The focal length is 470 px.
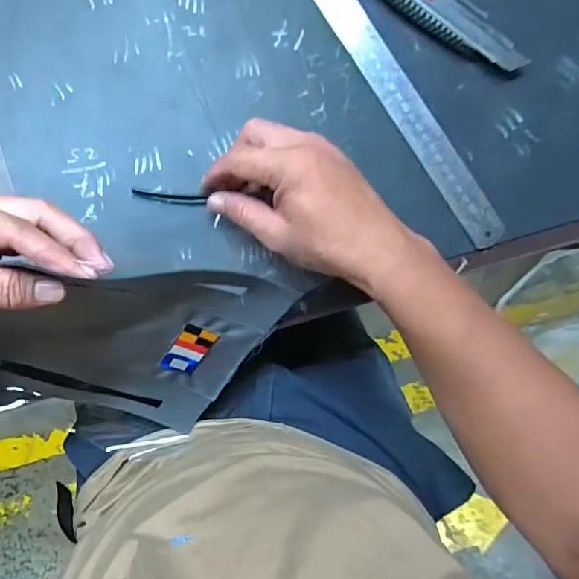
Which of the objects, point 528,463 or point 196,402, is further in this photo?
point 196,402

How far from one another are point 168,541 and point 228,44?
375 mm

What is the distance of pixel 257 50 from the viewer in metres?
0.401

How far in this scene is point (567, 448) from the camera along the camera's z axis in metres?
0.333

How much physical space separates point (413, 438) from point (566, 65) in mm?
345

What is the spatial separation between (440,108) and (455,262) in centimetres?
12.6

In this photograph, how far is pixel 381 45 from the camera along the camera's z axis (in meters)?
0.422

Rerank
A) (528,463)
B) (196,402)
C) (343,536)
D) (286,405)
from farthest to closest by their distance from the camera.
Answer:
1. (286,405)
2. (196,402)
3. (528,463)
4. (343,536)

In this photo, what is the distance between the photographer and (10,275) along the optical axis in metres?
0.232

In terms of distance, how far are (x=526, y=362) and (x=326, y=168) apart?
0.178 m

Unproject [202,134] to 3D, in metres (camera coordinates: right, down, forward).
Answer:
(-0.075, -0.125, 0.389)

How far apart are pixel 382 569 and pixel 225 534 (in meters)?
0.094

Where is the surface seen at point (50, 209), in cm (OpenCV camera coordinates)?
(-14.1, -4.7, 25.9)

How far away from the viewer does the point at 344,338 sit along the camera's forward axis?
1.862ft

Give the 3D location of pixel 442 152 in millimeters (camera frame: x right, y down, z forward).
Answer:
(117, -109, 432)

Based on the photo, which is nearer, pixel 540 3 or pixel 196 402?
pixel 196 402

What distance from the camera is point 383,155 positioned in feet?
1.387

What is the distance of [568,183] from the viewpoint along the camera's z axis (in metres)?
0.457

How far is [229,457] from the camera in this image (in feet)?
1.121

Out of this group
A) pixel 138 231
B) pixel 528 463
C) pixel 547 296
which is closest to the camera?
pixel 528 463

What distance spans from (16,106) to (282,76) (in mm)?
217

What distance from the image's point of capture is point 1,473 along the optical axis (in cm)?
102.2

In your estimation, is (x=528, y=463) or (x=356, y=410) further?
(x=356, y=410)
